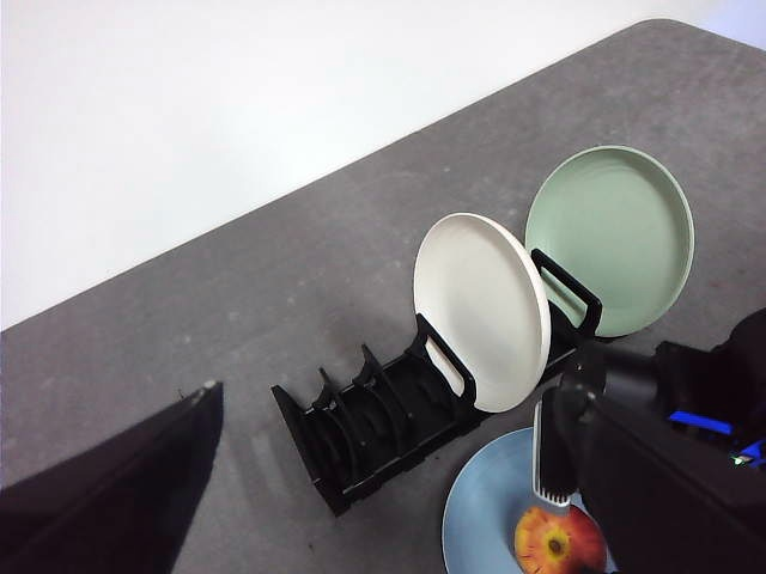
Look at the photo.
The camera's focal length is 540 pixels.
[INFO] finger alignment to the rack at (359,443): 33 mm left and 268 mm down
[INFO] the cream-white plate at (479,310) L/R of the fingertips: Right
